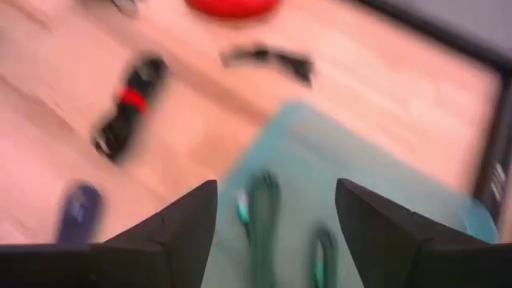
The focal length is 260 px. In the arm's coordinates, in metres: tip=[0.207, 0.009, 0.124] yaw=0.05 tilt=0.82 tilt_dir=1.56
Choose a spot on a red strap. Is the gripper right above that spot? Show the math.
Red strap: pixel (132, 98)
Going straight down, the gripper lands at: (256, 234)
Error right in the image ~ -0.126 m
Error up in the image ~ 0.125 m
Image right, in the arm's axes = (cos(yaw), sin(yaw)) = (cos(0.05), sin(0.05)) = (0.999, 0.050)
Image up, in the arm's axes = (-sin(yaw), cos(yaw)) = (-0.050, 0.999)
Move = error right * image right + error up * image up = -0.126 * (0.999, 0.050) + 0.125 * (-0.050, 0.999) = (-0.132, 0.119) m
Goal = tip + move = (0.207, 0.009) + (-0.132, 0.119) = (0.075, 0.128) m
Length of the move = sqrt((-0.132)**2 + 0.119**2) = 0.178 m
Lined up (within 0.02 m)? 0.178 >= 0.02, so no
